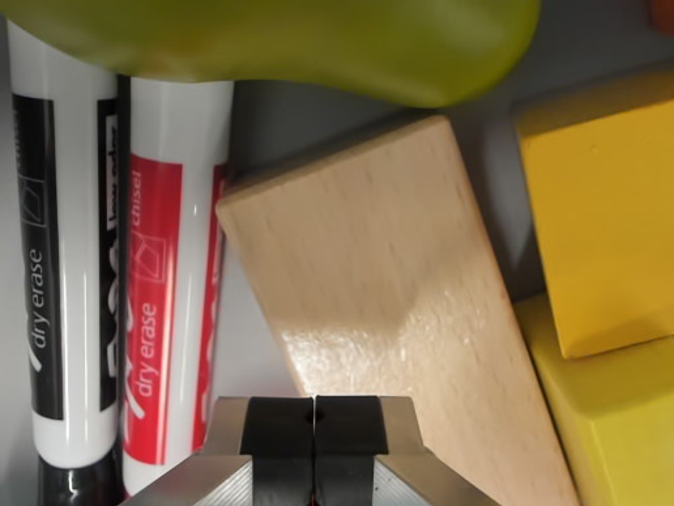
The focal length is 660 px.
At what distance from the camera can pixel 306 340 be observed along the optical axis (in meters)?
0.127

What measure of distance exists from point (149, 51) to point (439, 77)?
0.044 meters

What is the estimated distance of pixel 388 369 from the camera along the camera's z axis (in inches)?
5.05

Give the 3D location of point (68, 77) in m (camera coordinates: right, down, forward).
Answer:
(-0.047, -0.031, 0.115)

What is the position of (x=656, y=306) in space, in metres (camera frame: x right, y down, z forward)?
(0.055, 0.009, 0.114)

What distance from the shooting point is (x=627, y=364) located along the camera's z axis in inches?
4.49

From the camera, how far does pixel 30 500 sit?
16.4cm

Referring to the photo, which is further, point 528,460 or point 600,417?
point 528,460

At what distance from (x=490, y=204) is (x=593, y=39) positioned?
0.124 ft

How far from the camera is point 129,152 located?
12.4 centimetres

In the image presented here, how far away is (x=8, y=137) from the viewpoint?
134mm

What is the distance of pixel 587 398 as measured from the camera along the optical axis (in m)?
0.111

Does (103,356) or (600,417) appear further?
(103,356)

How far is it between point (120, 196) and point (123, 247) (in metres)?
0.011

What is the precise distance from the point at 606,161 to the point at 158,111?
0.077m

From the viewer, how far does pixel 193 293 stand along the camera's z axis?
131mm

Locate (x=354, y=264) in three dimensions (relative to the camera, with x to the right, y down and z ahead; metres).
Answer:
(0.003, 0.002, 0.122)

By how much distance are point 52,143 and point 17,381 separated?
0.208ft

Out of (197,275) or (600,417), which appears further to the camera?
(197,275)

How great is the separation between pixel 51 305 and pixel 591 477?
0.105m

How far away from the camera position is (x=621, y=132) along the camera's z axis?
0.342 feet
